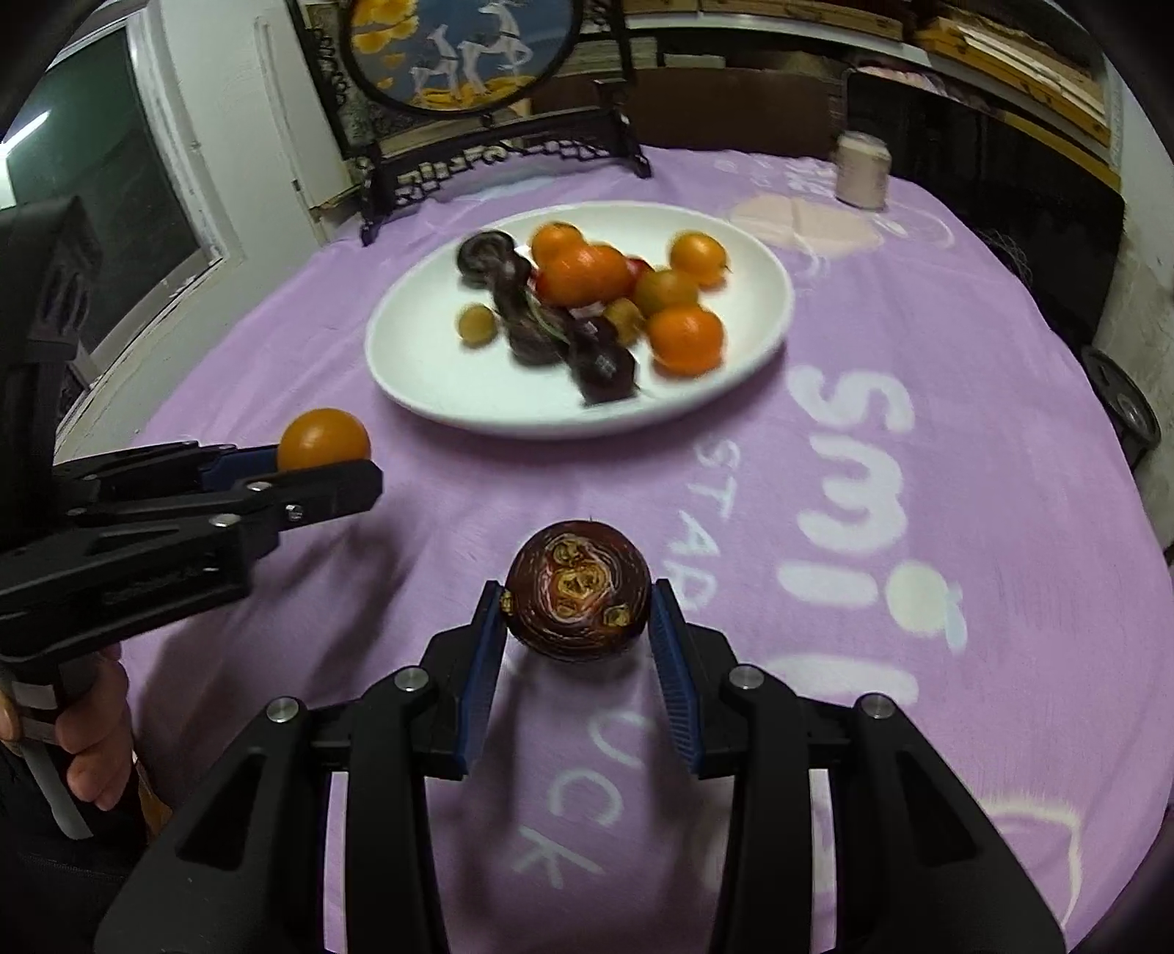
### In the image, is the dark brown-purple fruit at pixel (x=579, y=601) up or down from the orange at pixel (x=322, y=438)?
down

### Does the dark brown-purple fruit at pixel (x=579, y=601) measure under 0.05 m across? (yes/no)
yes

### Given that the orange at pixel (x=322, y=438) won't move, must the small pale can at pixel (x=865, y=169) go left or right to reach it?
left

### Considering only the vertical axis of the image, is the dark brown-purple fruit at pixel (x=579, y=601) down or up from the small pale can at pixel (x=865, y=169)?
down

### The small pale can at pixel (x=865, y=169) is where the dark brown-purple fruit at pixel (x=579, y=601) has to end up. Which way does it move, left or right?
right

### Seen from the camera, does the dark brown-purple fruit at pixel (x=579, y=601) have to move closer or farther to get over to the small pale can at pixel (x=865, y=169)?
farther

